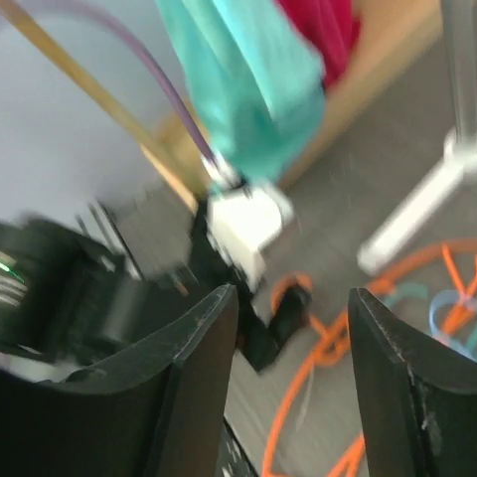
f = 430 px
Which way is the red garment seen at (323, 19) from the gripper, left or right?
Right, no doubt.
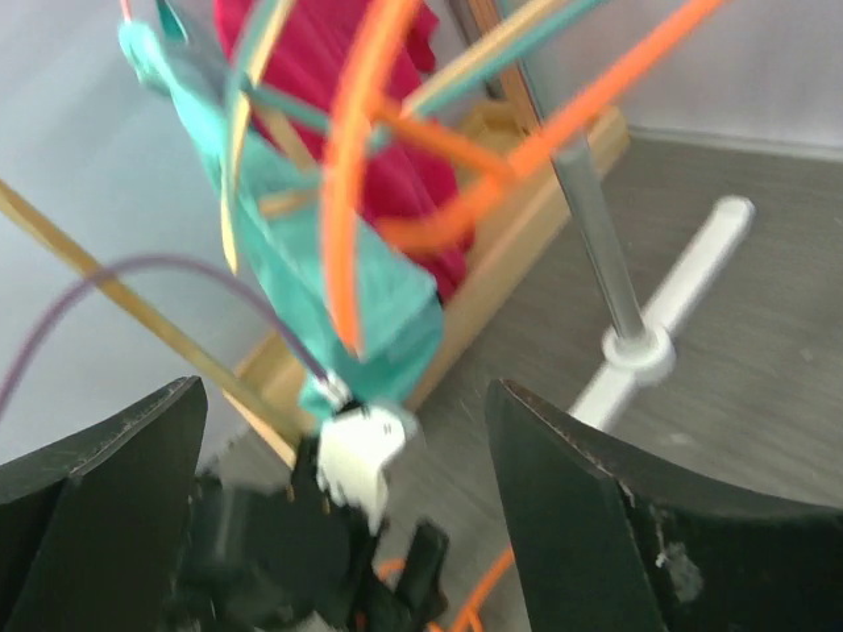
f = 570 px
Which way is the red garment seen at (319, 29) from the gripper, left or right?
Left, no doubt.
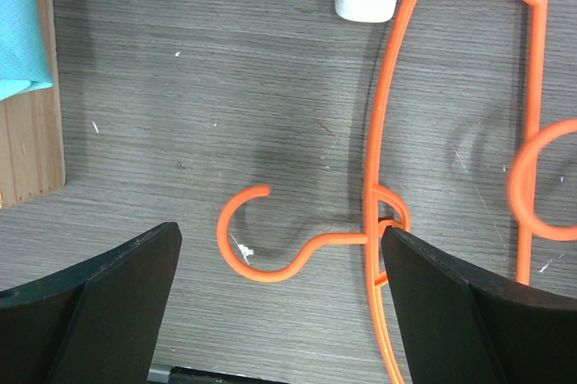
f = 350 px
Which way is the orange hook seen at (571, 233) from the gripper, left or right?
Right, no doubt.
